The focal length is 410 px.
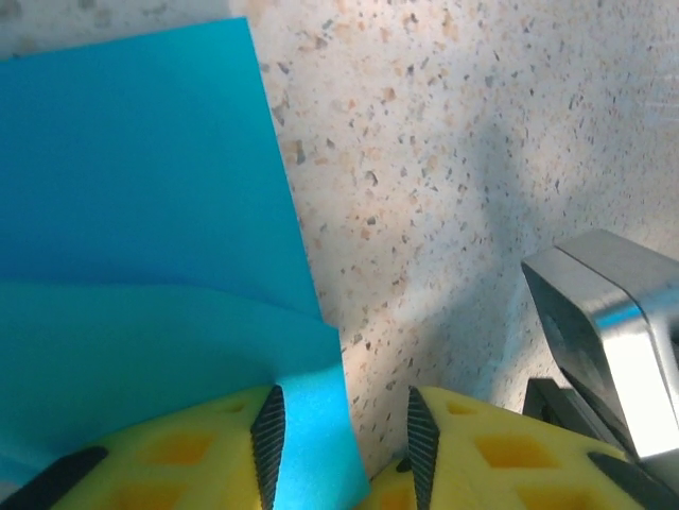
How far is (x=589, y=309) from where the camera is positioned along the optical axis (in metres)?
0.084

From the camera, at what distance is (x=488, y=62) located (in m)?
0.117

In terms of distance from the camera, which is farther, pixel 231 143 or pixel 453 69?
pixel 453 69

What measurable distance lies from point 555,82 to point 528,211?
0.047 m

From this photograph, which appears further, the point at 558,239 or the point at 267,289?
the point at 558,239

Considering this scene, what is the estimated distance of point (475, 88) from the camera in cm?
11.7

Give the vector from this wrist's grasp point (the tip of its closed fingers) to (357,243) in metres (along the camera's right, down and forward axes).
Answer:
(0.003, -0.037, 0.008)

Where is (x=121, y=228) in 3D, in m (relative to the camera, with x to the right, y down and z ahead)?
(-0.033, -0.004, 0.063)

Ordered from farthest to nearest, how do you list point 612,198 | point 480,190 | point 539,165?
point 612,198 > point 539,165 > point 480,190

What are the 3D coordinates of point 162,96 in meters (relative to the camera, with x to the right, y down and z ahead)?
(-0.027, -0.024, 0.063)

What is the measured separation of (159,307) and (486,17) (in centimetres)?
11.0

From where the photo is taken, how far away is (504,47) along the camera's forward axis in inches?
4.76

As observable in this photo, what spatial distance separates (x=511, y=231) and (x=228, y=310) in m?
0.116

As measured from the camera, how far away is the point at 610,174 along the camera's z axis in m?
0.213

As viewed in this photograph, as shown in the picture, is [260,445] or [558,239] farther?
[558,239]

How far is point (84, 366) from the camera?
62mm

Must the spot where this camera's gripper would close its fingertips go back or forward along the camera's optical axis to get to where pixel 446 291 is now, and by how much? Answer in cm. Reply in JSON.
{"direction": "forward", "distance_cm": 4.1}

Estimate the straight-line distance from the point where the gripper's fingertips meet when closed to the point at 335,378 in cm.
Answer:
1.2

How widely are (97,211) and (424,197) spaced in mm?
80

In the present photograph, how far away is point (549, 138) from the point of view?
0.155 metres

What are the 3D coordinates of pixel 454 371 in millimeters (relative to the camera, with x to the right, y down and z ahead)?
(43, 43, 153)

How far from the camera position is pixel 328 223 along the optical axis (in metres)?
0.093

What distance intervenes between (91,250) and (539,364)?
218 mm

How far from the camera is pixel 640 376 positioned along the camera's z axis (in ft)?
0.265

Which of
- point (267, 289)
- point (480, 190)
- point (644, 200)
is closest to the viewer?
point (267, 289)

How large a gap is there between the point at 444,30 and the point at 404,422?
0.118 metres

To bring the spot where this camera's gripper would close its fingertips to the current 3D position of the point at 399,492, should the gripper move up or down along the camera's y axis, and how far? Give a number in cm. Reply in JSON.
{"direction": "down", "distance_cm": 3.9}
